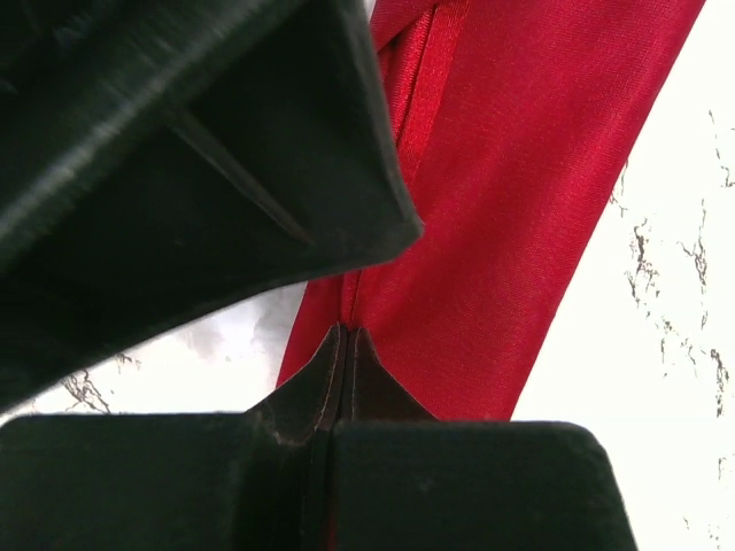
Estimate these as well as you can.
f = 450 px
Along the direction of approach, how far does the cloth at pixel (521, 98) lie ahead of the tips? 2.0 inches
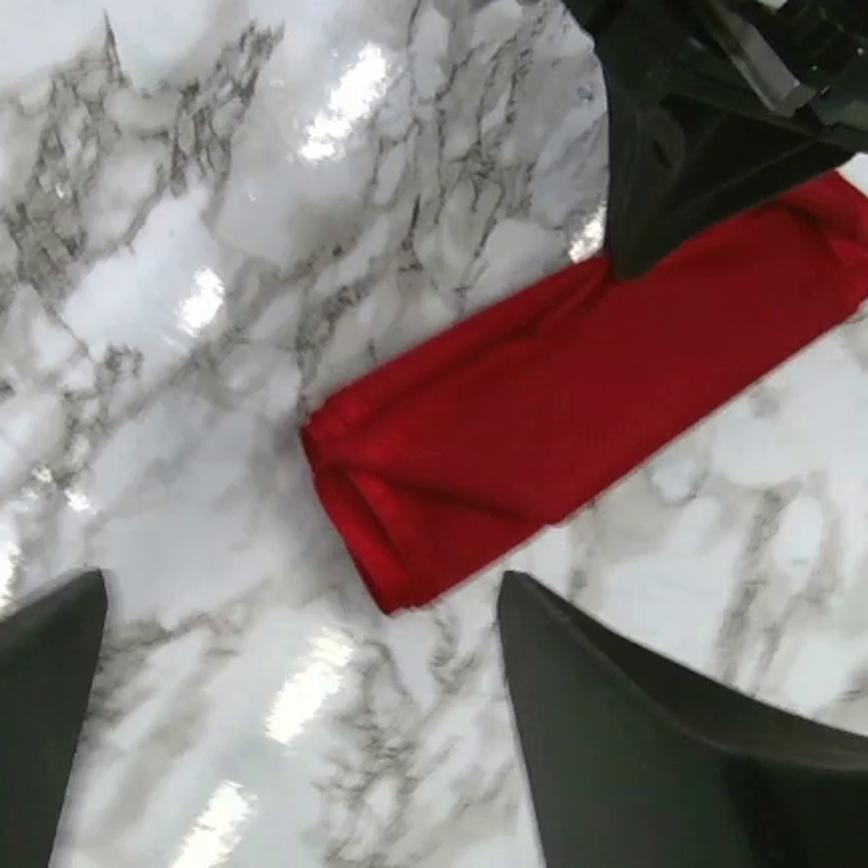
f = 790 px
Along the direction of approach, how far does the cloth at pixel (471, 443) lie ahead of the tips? 4.1 inches
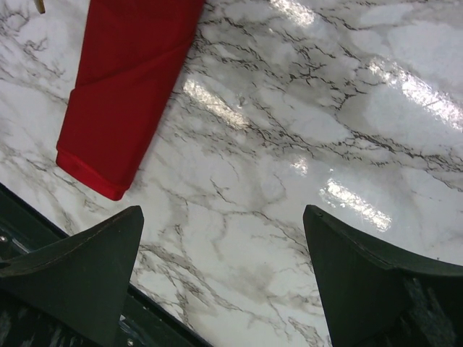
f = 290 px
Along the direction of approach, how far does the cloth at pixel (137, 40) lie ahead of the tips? 5.4 inches
